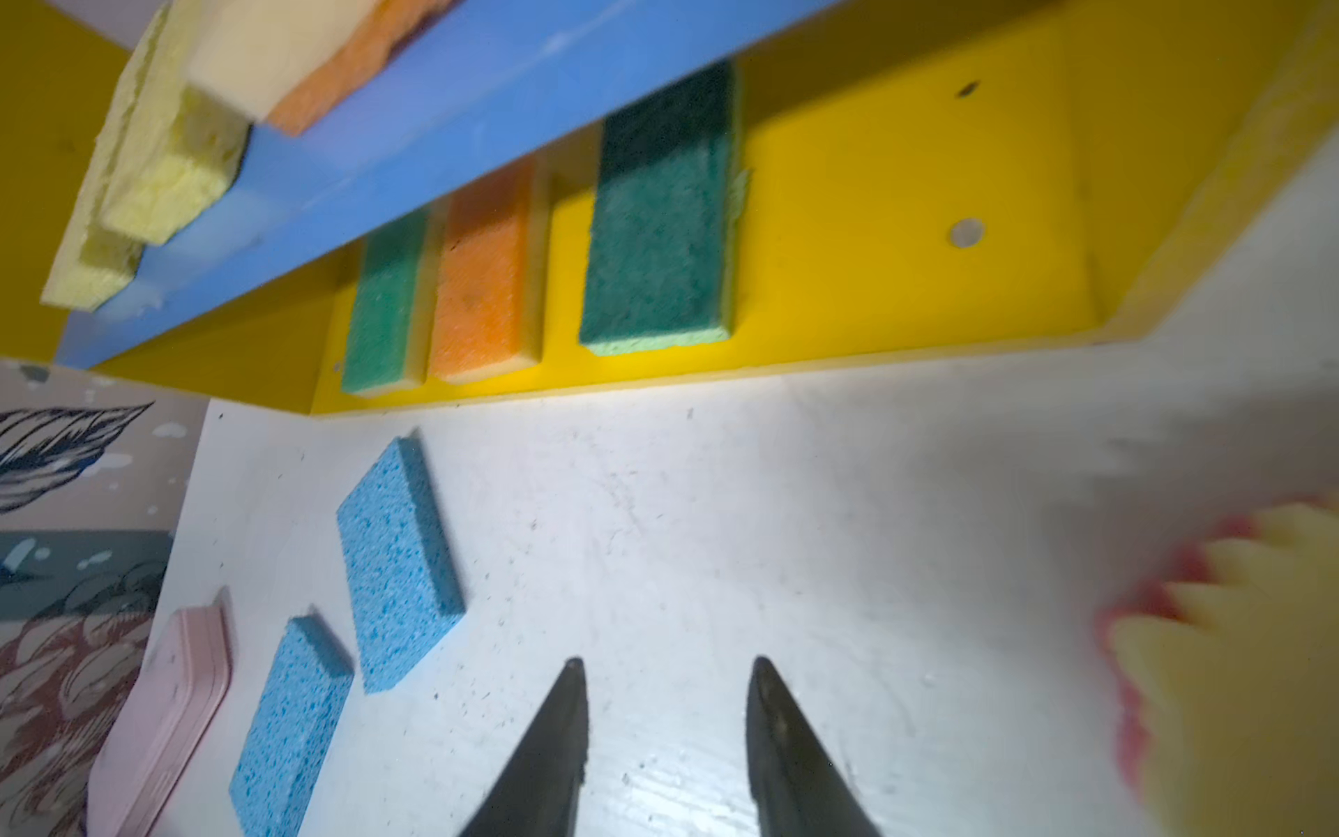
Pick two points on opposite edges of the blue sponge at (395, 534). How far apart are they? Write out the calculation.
Actual size ≈ 12.3 cm
Edge pixels: (382, 453), (417, 663)
Apparent size = √((417 - 382)² + (663 - 453)²) = 213 px
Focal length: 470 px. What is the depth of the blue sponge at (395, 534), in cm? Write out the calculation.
Distance from the camera = focal length · actual size / apparent size = 470 · 12.3 / 213 = 27.1 cm
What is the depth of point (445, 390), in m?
0.291
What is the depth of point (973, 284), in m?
0.151
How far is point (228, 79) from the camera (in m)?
0.104
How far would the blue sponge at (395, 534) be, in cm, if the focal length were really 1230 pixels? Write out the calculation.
Distance from the camera = focal length · actual size / apparent size = 1230 · 12.3 / 213 = 71.0 cm
